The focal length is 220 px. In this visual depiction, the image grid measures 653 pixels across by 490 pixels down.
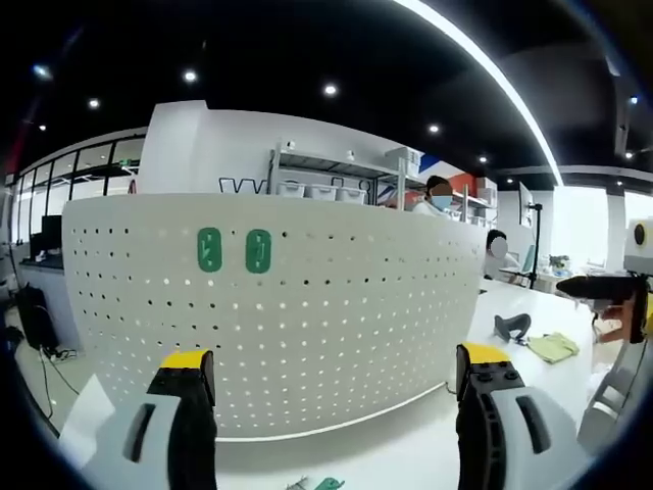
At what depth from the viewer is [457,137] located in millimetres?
2833

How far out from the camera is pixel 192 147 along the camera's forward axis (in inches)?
72.11

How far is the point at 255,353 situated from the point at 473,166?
509.7 centimetres

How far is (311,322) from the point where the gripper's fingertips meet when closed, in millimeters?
124

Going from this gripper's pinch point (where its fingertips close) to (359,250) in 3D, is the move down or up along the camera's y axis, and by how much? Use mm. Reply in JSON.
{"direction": "up", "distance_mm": 50}

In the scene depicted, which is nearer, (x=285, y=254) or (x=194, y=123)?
(x=285, y=254)

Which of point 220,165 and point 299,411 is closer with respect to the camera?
point 299,411

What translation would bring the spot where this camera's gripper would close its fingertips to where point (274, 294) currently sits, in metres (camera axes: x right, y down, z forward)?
(-0.058, -0.003, 0.097)

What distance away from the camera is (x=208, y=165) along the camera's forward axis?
2.13 metres

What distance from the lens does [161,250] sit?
0.555 feet

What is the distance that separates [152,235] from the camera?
0.534 ft

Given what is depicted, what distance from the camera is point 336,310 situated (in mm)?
251

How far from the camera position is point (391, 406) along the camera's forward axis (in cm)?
33.3

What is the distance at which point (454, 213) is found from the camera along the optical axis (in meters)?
3.16

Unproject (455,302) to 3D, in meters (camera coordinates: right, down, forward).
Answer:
(0.230, 0.098, 0.346)

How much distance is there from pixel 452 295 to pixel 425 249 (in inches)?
4.82

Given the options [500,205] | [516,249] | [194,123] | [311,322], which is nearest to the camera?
[311,322]

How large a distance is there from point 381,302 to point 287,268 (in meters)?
0.13

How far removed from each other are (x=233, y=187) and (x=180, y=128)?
1.04 metres

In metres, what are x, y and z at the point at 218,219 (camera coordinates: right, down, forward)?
(-0.110, -0.029, 0.189)

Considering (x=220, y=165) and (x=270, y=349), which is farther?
(x=220, y=165)

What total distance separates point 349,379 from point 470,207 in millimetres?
4571

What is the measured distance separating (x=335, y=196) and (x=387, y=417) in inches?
82.64

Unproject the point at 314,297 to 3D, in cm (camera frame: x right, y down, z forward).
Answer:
(-1.9, 5.3, 23.9)

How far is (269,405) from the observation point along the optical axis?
0.24 meters

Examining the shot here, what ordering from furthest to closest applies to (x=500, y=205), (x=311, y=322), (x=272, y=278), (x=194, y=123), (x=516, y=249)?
(x=500, y=205) > (x=516, y=249) > (x=194, y=123) > (x=311, y=322) > (x=272, y=278)

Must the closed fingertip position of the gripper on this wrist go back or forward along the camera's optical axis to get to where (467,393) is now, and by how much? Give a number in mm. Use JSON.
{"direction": "back", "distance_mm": 64}
